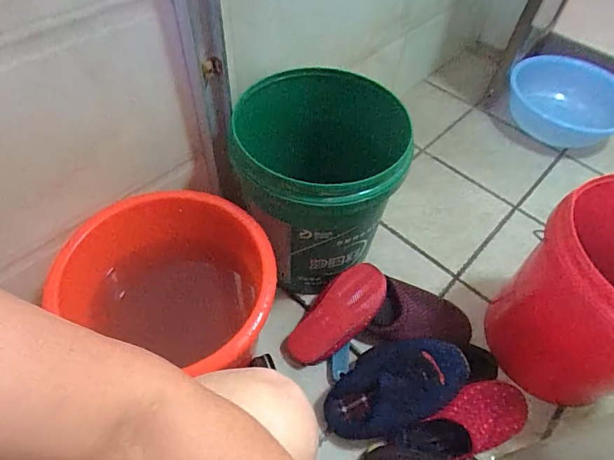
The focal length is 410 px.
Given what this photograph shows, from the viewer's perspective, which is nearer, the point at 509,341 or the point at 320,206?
the point at 320,206

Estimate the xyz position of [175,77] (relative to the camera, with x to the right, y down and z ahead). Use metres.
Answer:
(-0.212, -0.246, 0.662)

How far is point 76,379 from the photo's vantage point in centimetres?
22.1

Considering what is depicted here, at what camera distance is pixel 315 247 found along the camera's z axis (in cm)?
75.3

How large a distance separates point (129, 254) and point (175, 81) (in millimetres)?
335

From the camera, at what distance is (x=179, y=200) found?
2.262 feet

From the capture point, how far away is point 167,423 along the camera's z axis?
0.251 m

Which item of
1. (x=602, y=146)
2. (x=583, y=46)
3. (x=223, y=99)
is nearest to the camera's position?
(x=223, y=99)

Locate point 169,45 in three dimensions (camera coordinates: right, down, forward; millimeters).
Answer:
(-209, -280, 626)

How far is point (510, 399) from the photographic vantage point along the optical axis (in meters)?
0.705

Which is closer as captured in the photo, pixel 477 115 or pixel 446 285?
pixel 446 285

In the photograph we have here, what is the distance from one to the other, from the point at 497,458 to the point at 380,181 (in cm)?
53.9

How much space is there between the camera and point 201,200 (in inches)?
26.88

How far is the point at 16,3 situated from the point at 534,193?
3.796 feet

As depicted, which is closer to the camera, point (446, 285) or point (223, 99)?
point (223, 99)

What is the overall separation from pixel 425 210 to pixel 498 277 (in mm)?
249

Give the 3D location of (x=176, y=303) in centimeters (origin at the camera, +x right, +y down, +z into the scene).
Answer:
(-27.3, 15.3, 85.9)

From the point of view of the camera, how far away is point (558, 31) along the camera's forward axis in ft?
4.797

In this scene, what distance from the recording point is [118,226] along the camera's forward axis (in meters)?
0.750

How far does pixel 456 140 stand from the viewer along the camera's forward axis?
124.1 cm

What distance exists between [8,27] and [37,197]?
0.238 meters

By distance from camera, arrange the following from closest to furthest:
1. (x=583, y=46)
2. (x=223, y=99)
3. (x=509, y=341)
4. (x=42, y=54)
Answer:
(x=42, y=54), (x=223, y=99), (x=509, y=341), (x=583, y=46)

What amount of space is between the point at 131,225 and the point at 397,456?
0.625 m
